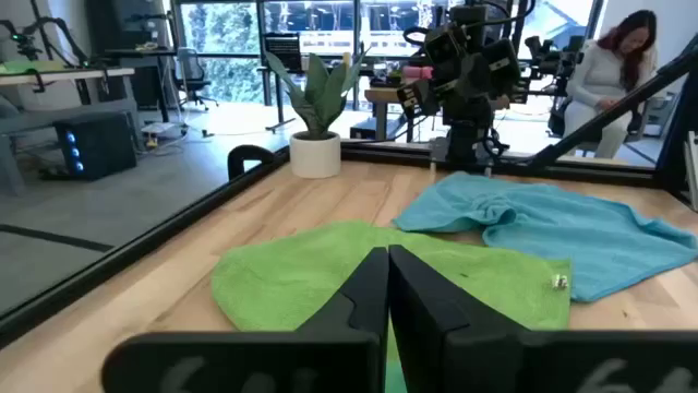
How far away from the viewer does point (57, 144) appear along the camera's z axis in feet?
9.647

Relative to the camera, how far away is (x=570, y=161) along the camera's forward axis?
0.715 meters

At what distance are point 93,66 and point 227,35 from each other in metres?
1.834

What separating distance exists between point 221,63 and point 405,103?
4.345m

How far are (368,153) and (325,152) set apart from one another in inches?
4.99

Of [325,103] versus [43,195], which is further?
[43,195]

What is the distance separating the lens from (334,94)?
62.8 cm

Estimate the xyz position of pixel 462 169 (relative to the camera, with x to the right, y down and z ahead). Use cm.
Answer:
(22.8, -6.3, 72.8)

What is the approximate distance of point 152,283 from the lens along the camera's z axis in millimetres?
370

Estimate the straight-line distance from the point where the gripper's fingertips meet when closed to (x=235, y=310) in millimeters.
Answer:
267

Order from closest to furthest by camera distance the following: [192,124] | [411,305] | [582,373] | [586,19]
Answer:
[582,373] < [411,305] < [586,19] < [192,124]

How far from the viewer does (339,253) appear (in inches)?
16.55

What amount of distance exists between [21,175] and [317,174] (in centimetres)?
334.9

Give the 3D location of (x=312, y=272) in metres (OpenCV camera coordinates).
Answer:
(-0.044, 0.080, 0.392)

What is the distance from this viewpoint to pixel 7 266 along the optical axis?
1716mm

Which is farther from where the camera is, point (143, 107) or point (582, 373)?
point (143, 107)

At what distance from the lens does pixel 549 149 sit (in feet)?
2.262

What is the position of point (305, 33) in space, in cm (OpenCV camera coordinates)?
(-51.1, -184.3, 387.9)

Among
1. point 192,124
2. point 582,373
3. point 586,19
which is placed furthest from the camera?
point 192,124

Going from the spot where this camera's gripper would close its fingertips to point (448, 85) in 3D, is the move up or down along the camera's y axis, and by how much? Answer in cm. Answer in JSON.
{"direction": "up", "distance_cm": 20.1}

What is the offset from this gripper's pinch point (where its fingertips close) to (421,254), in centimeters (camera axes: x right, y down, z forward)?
(7.2, 4.5, 31.0)

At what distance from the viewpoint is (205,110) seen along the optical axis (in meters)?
4.398

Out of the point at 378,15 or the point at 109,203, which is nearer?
the point at 109,203

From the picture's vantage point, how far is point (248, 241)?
451mm

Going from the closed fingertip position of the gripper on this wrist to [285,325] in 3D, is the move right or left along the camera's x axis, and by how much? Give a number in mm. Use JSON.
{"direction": "left", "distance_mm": 70}

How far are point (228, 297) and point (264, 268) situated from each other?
0.186ft

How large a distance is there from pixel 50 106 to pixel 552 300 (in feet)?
11.795
